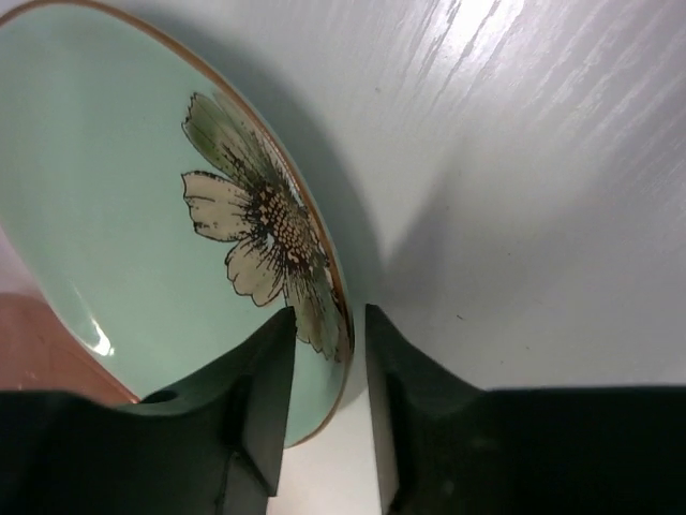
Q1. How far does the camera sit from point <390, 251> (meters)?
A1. The depth is 0.141 m.

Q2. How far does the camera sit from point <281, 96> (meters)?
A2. The depth is 0.130 m.

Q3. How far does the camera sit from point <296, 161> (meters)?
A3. The depth is 0.139 m.

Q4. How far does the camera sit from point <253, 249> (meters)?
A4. The depth is 0.158 m.

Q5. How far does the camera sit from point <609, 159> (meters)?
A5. The depth is 0.103 m.

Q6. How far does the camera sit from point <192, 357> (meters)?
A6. The depth is 0.208 m.

